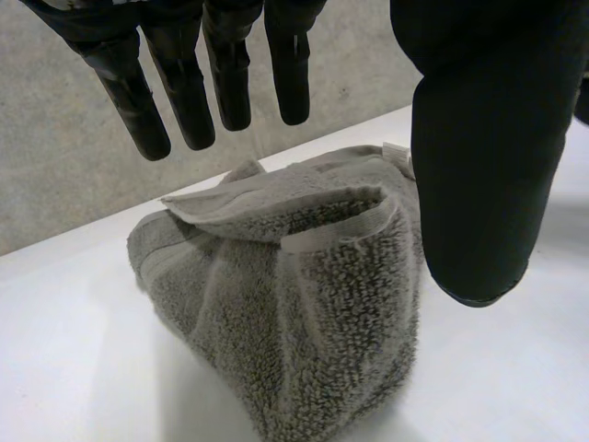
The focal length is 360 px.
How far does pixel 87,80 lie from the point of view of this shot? 579 mm
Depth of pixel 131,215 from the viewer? 622 mm
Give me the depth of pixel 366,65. 767 mm
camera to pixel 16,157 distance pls 574 mm
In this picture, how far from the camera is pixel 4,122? 555 mm
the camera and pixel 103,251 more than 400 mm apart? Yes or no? yes
